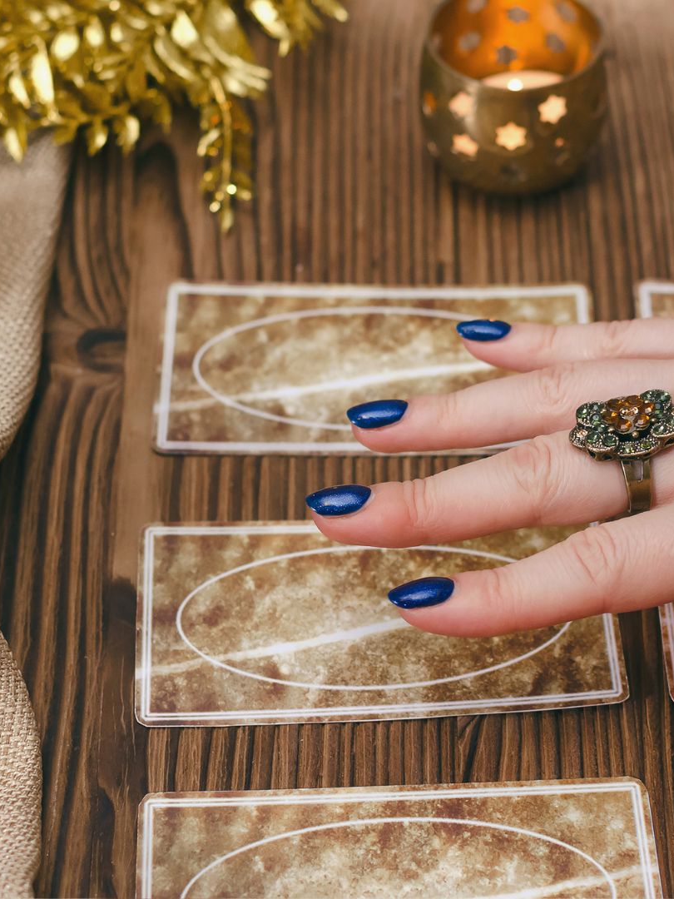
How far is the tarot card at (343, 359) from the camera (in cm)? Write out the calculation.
Opposite edges: (165, 316), (589, 319)
Actual span ≈ 11.3 cm
Apparent span = √((589 − 165)² + (319 − 316)²) = 424 px
Focal length ≈ 2840 px
Depth = focal length × actual span ÷ apparent span = 2840 × 11.3 ÷ 424 = 75.7 cm
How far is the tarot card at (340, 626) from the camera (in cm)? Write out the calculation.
Opposite edges: (138, 623), (615, 623)
Actual span ≈ 11.9 cm
Apparent span = 615 − 138 = 477 px
Depth = focal length × actual span ÷ apparent span = 2840 × 11.9 ÷ 477 = 70.9 cm
